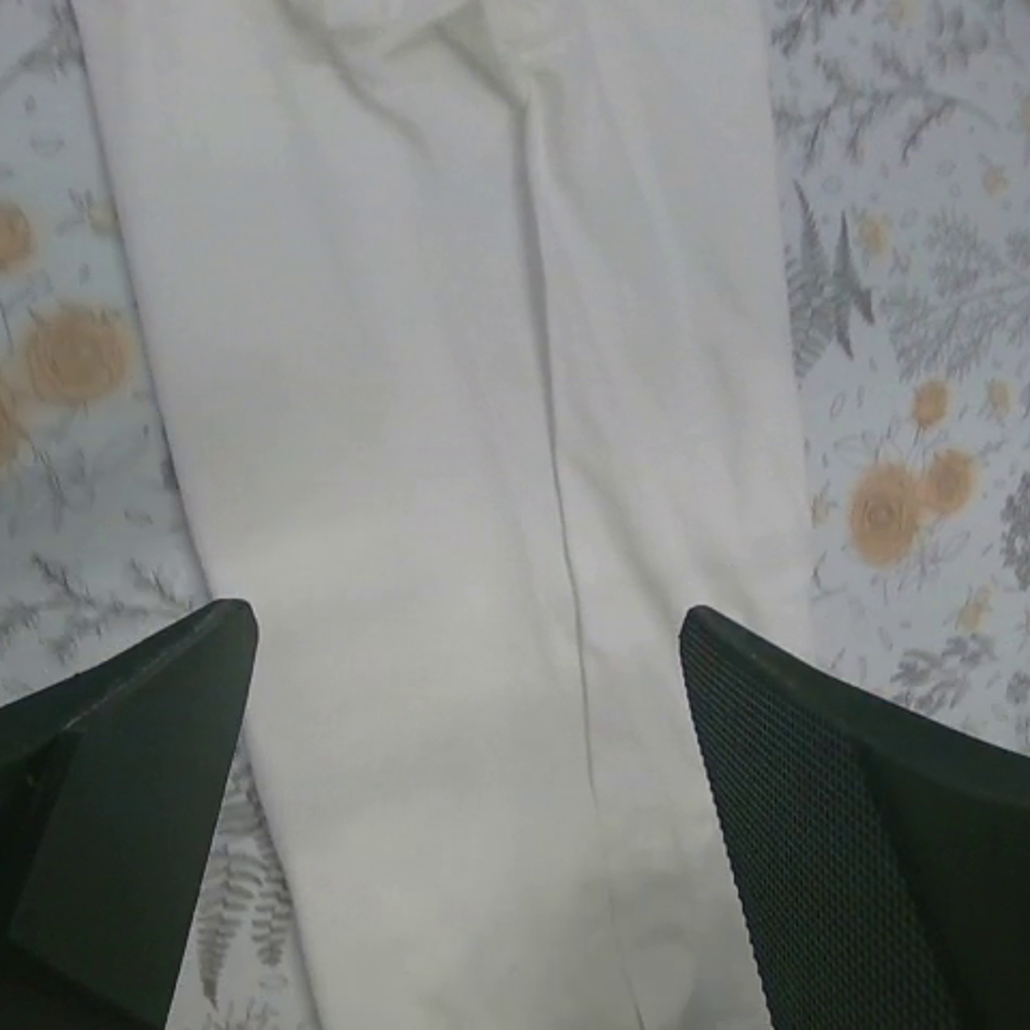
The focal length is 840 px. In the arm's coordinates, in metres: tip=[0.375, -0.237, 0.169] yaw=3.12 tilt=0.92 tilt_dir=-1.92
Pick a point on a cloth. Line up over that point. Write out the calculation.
Cloth: pixel (453, 245)
Where the gripper would land: (298, 566)
Offset right in the picture ≈ 0.053 m
Offset up in the picture ≈ 0.110 m
Picture right, in the arm's axes = (cos(yaw), sin(yaw)) = (cos(3.12), sin(3.12)) = (-1.000, 0.022)
Picture up, in the arm's axes = (-sin(yaw), cos(yaw)) = (-0.022, -1.000)
Move = offset right * picture right + offset up * picture up = 0.053 * (-1.000, 0.022) + 0.110 * (-0.022, -1.000) = (-0.055, -0.109) m
New position = tip + move = (0.375, -0.237) + (-0.055, -0.109) = (0.320, -0.346) m
Distance to move = sqrt((-0.055)^2 + (-0.109)^2) = 0.122 m
Lined up already (within 0.02 m)? 0.122 >= 0.02, so no
